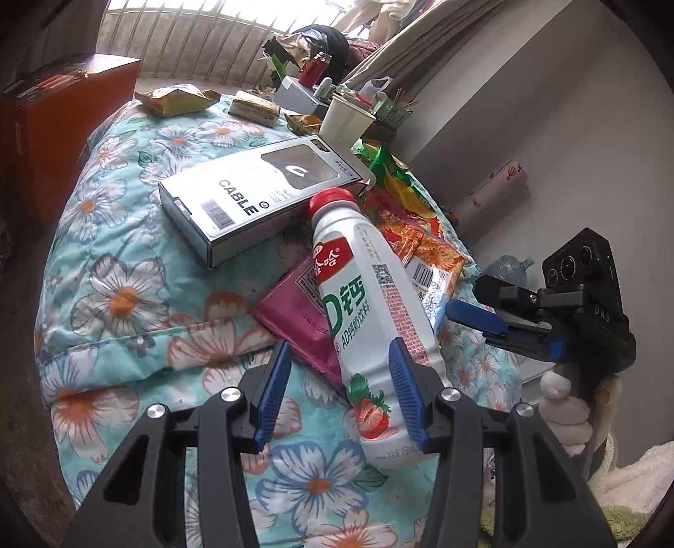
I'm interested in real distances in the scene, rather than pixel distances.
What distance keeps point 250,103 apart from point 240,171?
0.639ft

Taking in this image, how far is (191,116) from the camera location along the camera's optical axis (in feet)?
0.766

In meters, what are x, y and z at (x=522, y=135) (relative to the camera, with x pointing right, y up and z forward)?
(1.264, 1.019, 1.218)

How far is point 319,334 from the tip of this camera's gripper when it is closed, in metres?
0.045

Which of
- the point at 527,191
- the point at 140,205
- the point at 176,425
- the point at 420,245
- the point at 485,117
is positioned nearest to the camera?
the point at 176,425

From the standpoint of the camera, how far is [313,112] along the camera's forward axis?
853mm

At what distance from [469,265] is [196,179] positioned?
0.439 meters

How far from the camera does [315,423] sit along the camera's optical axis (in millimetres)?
152

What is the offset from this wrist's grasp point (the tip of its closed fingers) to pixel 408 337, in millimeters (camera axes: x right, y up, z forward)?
(38, 6, 4)

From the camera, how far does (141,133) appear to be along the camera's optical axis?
0.176 meters

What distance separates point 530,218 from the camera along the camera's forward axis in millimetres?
1339

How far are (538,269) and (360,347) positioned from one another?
1814 millimetres

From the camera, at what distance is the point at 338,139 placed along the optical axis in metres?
0.335

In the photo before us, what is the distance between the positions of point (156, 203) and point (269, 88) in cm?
214.3

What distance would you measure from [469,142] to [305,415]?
5.780 ft

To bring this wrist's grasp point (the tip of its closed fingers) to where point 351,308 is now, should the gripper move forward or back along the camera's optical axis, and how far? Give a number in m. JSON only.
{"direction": "forward", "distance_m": 0.021}

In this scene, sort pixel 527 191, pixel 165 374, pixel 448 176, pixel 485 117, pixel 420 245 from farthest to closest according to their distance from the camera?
pixel 448 176, pixel 527 191, pixel 485 117, pixel 420 245, pixel 165 374

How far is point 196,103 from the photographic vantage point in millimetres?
236

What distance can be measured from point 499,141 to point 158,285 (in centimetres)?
200.8

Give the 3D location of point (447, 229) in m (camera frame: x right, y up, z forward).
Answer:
(0.210, 0.105, 0.460)

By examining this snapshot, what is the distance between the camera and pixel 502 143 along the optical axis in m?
1.341

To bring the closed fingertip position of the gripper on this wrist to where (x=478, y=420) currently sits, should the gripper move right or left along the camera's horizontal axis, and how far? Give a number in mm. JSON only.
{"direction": "right", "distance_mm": 42}

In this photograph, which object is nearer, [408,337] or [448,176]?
[408,337]

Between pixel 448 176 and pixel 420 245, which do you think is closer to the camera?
pixel 420 245

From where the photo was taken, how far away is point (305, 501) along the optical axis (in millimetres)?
117

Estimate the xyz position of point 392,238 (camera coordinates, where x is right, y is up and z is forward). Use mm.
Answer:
(56, 46, 259)
